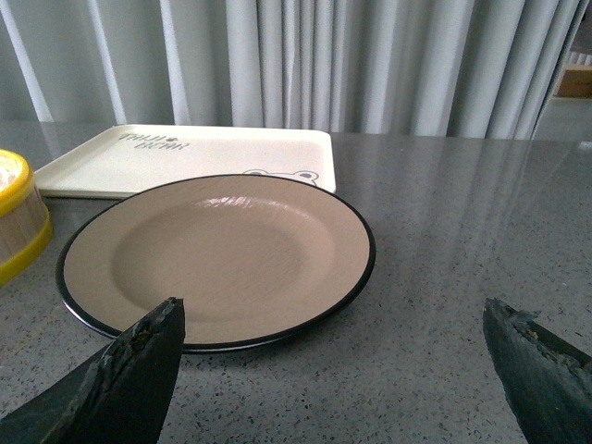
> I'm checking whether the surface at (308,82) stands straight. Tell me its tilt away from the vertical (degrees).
Approx. 9°.
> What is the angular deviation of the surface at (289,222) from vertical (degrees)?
Approx. 63°.
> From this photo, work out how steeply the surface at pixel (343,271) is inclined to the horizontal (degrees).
Approx. 25°.
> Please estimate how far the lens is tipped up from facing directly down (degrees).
Approx. 61°.
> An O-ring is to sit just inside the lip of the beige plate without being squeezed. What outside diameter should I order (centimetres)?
Approx. 20.2 cm.
